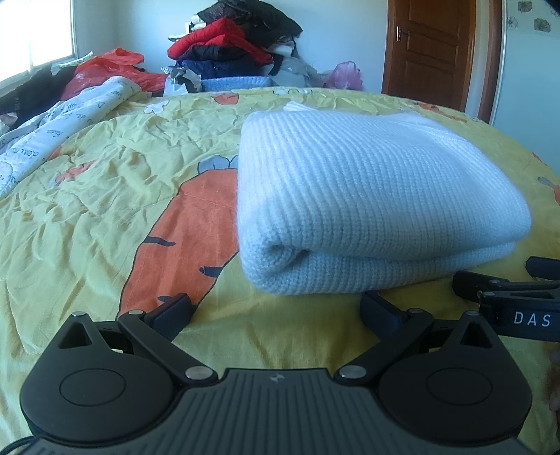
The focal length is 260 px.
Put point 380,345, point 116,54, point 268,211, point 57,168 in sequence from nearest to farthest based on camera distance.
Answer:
1. point 380,345
2. point 268,211
3. point 57,168
4. point 116,54

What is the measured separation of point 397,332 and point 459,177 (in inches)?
5.07

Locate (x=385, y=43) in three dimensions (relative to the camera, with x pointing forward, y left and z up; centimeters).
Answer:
(168.7, -96.2, 165.0)

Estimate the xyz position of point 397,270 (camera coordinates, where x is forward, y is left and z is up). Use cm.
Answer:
(13.9, -7.1, -2.2)

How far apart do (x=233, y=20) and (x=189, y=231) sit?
183.1cm

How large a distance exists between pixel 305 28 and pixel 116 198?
229.7 centimetres

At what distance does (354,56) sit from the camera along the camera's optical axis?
181.9cm

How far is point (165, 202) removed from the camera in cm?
22.0

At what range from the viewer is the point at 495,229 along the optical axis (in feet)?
0.426

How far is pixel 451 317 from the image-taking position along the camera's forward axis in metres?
0.128

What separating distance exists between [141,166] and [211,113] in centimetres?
22.1

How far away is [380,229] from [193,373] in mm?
104

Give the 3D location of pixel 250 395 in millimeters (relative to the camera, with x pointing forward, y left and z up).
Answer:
(52, 6, -38)

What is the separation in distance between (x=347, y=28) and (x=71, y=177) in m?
2.345

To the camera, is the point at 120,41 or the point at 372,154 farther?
the point at 120,41

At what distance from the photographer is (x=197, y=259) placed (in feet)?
0.563

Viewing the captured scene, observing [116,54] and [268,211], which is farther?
[116,54]

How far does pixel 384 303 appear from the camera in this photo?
113mm

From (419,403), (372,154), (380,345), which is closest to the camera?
(419,403)

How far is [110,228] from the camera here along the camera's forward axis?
0.192m

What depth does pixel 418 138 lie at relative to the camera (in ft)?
0.599

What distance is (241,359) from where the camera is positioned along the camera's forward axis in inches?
4.71

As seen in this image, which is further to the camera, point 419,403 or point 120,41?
point 120,41
